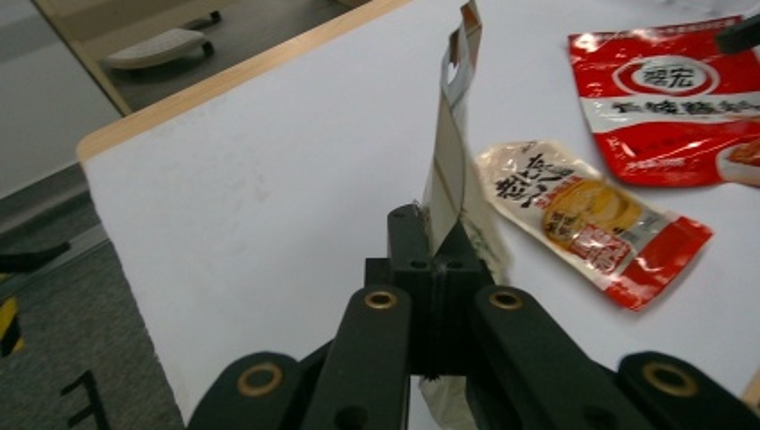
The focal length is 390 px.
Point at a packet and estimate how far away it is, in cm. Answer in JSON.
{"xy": [630, 244], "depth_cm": 24.3}
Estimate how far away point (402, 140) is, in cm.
36.1
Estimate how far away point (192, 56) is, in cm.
179.2
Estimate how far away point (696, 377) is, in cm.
5.5
